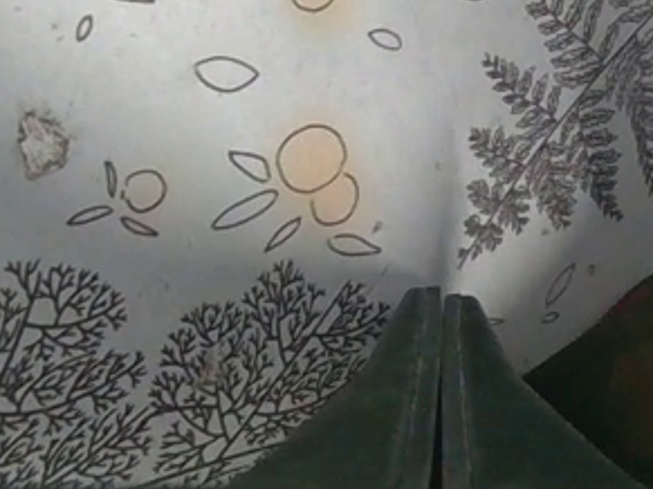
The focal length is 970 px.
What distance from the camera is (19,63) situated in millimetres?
111

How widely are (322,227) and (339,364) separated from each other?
22 millimetres

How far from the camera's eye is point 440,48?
0.143 metres

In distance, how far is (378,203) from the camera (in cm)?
14.4

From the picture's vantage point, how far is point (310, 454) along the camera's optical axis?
8.7 centimetres

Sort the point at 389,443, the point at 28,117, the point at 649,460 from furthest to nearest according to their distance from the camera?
the point at 649,460 → the point at 28,117 → the point at 389,443

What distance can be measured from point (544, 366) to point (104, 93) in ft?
0.314

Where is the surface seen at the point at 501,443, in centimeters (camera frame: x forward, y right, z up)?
(8.7, 1.6, -1.8)

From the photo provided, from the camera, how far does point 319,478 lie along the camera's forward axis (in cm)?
8.1

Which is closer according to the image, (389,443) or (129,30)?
(389,443)

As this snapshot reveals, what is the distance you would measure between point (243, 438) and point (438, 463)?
0.059m

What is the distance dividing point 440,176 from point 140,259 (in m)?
0.049

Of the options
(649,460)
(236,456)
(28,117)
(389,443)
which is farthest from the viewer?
(649,460)

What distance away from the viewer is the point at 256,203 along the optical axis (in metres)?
0.132

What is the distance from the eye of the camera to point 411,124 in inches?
5.65

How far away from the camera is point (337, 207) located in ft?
0.459

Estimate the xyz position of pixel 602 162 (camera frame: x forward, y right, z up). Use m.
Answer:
(0.171, 0.050, 0.015)

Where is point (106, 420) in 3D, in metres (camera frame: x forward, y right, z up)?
(0.128, -0.027, -0.022)

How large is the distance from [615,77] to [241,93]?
0.076 metres

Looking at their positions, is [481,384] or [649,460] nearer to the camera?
[481,384]

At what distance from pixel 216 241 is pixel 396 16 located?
4.1 centimetres

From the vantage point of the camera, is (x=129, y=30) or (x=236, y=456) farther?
(x=236, y=456)

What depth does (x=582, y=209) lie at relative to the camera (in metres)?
0.171
